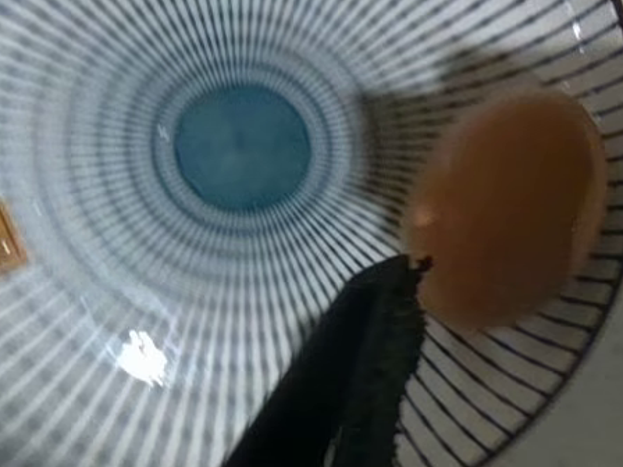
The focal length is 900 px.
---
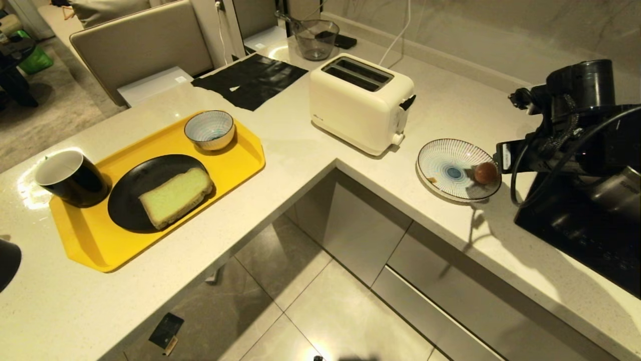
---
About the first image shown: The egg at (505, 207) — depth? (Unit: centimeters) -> The egg at (505, 207) sits about 16.9 centimeters away.
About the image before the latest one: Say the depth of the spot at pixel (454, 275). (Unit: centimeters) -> Estimated at 17.3 centimeters.
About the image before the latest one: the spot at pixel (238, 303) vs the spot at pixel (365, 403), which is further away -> My answer is the spot at pixel (238, 303).
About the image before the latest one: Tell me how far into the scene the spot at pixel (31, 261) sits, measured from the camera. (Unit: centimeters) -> The depth is 21.8 centimeters.
